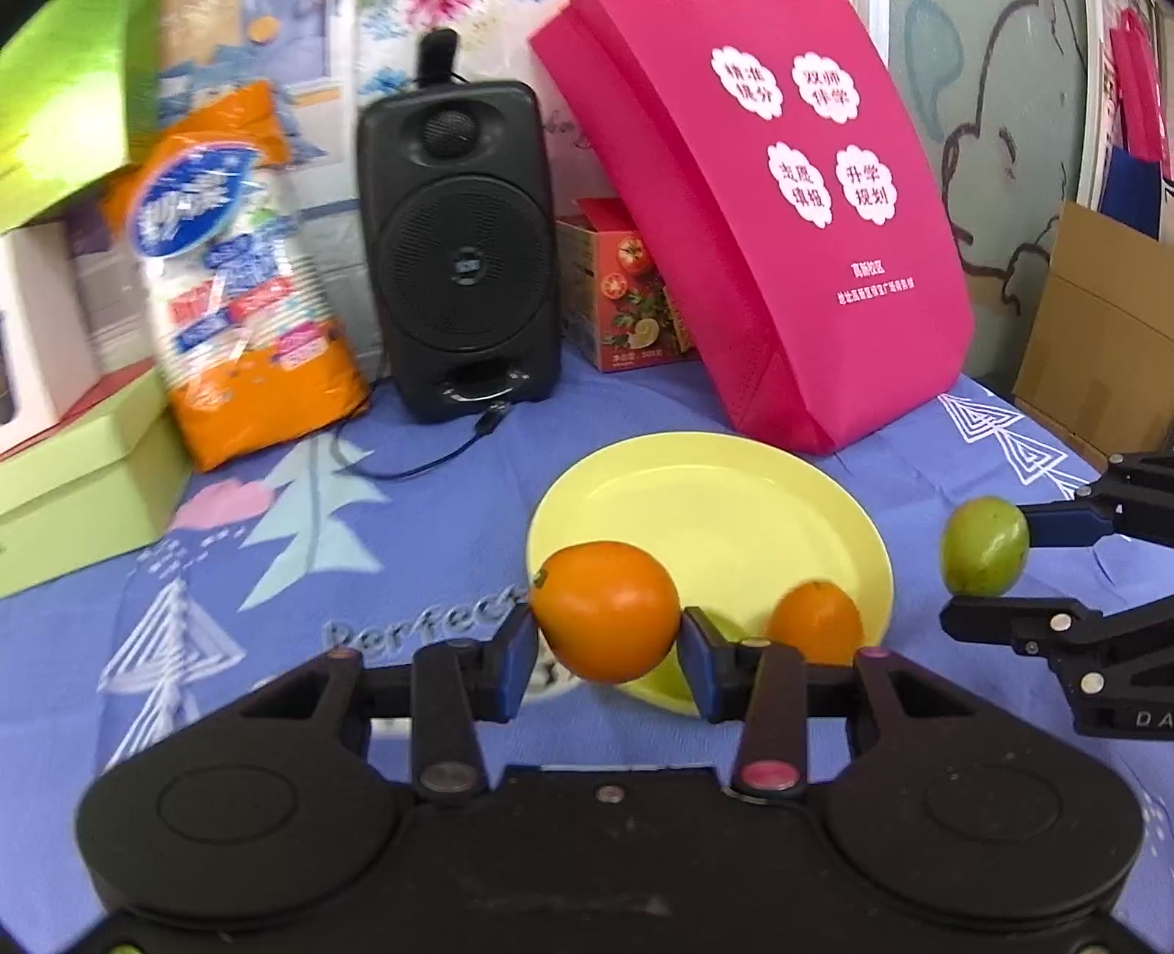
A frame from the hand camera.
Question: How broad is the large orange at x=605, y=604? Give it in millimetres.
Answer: 37 millimetres.

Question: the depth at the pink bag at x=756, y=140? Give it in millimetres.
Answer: 323 millimetres.

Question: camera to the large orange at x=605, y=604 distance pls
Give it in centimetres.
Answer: 13.5 centimetres.

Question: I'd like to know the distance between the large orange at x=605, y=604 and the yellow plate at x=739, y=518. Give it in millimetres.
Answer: 188 millimetres.

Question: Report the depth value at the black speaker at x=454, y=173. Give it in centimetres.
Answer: 28.8 centimetres.

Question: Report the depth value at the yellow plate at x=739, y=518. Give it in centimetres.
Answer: 30.6 centimetres.

